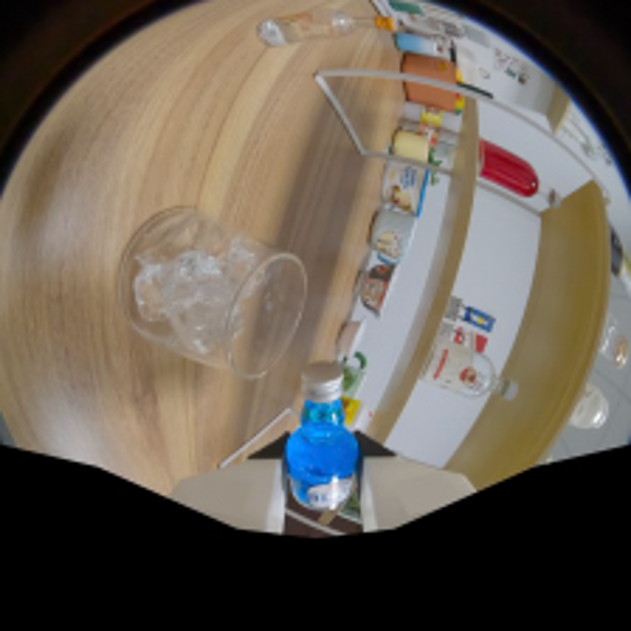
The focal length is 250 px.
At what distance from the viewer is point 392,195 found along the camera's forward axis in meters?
0.504

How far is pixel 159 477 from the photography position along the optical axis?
0.524 feet

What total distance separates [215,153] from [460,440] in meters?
2.572

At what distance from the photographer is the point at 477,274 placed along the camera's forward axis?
1.638 metres

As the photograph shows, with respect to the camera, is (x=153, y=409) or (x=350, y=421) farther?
(x=350, y=421)

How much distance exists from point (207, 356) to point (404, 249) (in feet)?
1.684

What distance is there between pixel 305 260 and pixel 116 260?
0.231 metres

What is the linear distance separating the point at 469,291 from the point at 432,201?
2.591ft

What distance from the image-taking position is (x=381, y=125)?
0.367m

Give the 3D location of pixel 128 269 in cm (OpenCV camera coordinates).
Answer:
(-9.5, -2.4, 9.6)

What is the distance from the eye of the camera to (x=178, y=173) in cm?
10.7

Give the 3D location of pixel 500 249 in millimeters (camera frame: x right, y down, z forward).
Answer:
(1500, -554, 1524)

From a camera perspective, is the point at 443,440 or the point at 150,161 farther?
the point at 443,440

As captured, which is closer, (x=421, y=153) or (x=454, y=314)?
(x=421, y=153)

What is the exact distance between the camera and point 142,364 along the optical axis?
0.428 feet

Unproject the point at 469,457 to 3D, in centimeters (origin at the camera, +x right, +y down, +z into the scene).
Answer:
(22.9, 21.0, 26.7)

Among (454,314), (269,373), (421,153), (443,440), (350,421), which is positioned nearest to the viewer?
(269,373)

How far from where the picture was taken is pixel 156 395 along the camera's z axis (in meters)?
0.148

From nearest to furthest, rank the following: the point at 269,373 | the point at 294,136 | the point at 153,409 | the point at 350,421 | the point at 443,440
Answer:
the point at 153,409 → the point at 294,136 → the point at 269,373 → the point at 350,421 → the point at 443,440

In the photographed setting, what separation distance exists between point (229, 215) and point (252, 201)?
1.04 inches

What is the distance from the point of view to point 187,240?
0.096 meters

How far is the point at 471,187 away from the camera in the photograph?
0.406 feet

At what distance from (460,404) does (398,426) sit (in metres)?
0.615
